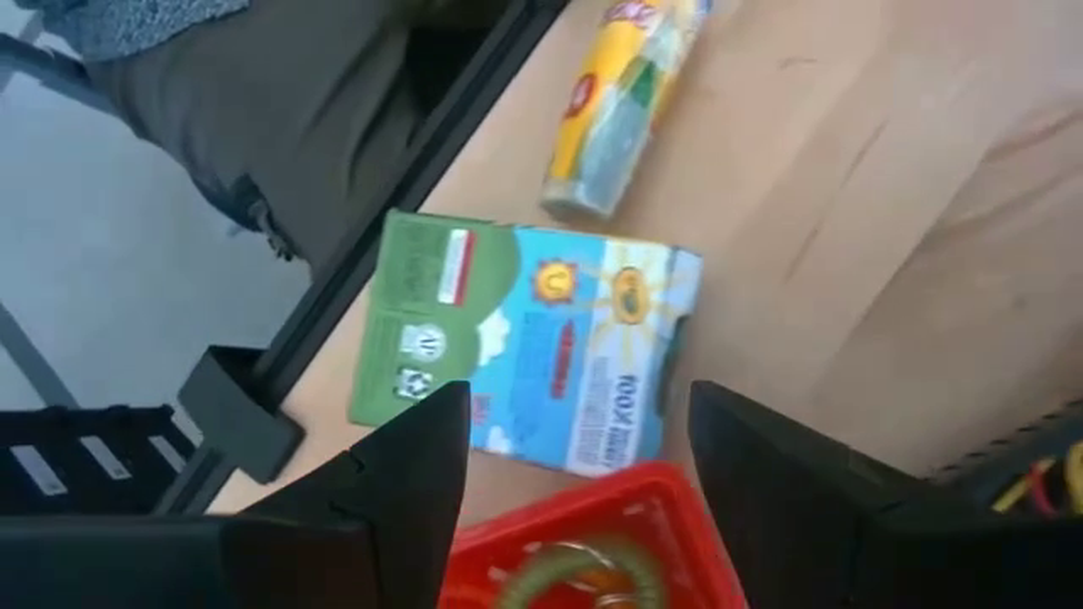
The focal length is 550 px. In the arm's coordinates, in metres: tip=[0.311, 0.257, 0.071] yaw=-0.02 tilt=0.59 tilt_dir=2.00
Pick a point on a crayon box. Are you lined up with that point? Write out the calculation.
Crayon box: at (528, 342)
Spot straight below the gripper: (627, 402)
Offset right in the image ≈ -0.031 m
Offset up in the image ≈ 0.019 m
Image right, in the arm's axes = (cos(yaw), sin(yaw)) = (cos(-0.02), sin(-0.02)) = (1.000, -0.020)
Image up, in the arm's axes = (-sin(yaw), cos(yaw)) = (0.020, 1.000)
Move = offset right * image right + offset up * image up = -0.031 * (1.000, -0.020) + 0.019 * (0.020, 1.000) = (-0.031, 0.020) m
Target = tip + move = (0.311, 0.257) + (-0.031, 0.020) = (0.280, 0.277) m
Length of the move = sqrt((-0.031)^2 + 0.020^2) = 0.037 m
Lined up (within 0.02 m)? 0.037 >= 0.02, so no
